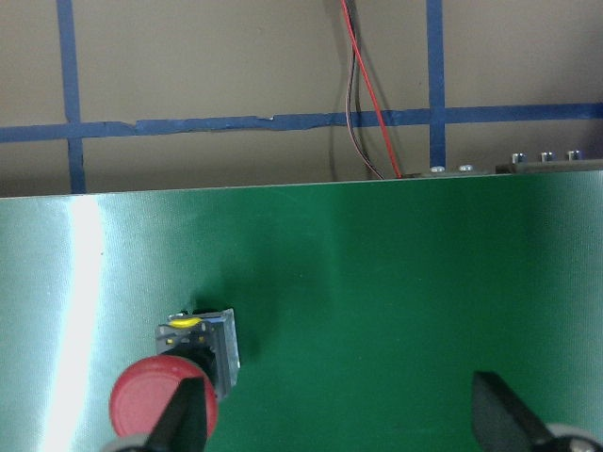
Q1. left or right to line up w/ the red cap at x=143, y=391?
A1. Left.

Q2. In gripper-forward terms, how far away is the red cap at x=143, y=391 from the tips?
A2. 1.2 centimeters.

Q3. The red cap at x=143, y=391 relative to the end effector axis, up/down, as seen from the wrist camera?
A3. Down 0.7 centimeters.

